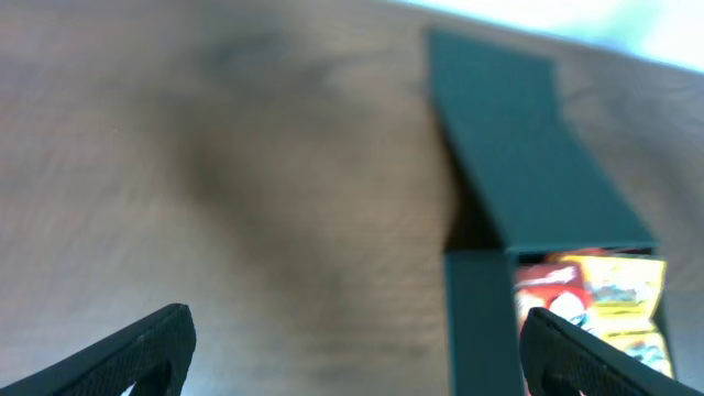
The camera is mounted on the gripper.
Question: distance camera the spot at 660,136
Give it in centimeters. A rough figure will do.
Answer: 54 cm

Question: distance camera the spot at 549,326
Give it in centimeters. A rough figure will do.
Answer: 8 cm

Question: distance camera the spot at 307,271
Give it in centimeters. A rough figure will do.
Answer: 28 cm

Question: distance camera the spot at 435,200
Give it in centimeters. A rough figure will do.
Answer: 35 cm

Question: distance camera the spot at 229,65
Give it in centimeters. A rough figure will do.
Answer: 29 cm

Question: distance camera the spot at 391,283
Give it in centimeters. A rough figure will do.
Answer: 31 cm

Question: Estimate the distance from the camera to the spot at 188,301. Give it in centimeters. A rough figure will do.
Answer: 25 cm

